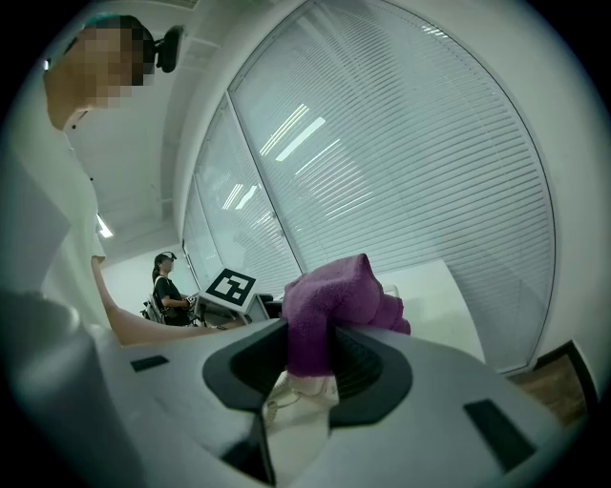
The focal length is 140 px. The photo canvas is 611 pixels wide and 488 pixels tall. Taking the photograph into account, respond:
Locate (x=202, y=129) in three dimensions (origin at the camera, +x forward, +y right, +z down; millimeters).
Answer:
(1037, -1068, -1175)

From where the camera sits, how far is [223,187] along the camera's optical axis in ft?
3.43

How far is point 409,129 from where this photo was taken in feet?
1.07

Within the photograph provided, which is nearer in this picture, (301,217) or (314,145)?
(314,145)

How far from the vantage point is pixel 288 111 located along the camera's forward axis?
0.54m

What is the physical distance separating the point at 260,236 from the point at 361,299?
88.0 centimetres

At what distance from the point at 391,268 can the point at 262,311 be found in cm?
49.5

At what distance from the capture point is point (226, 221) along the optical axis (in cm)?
114.1

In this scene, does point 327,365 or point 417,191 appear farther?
point 417,191

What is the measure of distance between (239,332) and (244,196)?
0.98 m

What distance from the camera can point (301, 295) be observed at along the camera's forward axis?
0.10 metres

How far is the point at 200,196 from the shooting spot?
4.709ft

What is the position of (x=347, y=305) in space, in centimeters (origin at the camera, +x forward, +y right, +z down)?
(9.2, 2.7, 4.2)

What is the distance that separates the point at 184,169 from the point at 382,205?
2.57 metres

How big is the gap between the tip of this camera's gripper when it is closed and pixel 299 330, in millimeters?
18

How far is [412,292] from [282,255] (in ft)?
2.17

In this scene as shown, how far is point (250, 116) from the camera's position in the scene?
2.250 feet

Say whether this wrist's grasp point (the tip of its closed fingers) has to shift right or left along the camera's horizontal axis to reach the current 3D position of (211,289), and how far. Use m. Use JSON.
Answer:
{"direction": "left", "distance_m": 0.117}

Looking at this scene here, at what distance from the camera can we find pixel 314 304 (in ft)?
0.30

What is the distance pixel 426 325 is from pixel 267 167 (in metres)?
0.88

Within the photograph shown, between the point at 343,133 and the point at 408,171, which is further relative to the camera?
the point at 343,133

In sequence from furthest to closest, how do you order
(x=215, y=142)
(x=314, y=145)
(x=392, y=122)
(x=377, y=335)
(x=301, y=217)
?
(x=215, y=142), (x=301, y=217), (x=314, y=145), (x=392, y=122), (x=377, y=335)

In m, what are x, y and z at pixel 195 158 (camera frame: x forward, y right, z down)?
(1.275, -1.306, -0.994)

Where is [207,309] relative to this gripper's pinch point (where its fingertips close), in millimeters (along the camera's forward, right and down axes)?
(73, -143, 45)

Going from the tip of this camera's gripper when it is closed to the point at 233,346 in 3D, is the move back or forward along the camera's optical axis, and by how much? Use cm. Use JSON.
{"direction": "back", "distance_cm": 5.1}

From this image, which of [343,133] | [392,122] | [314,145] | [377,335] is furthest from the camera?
[314,145]

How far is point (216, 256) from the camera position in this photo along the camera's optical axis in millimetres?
1541
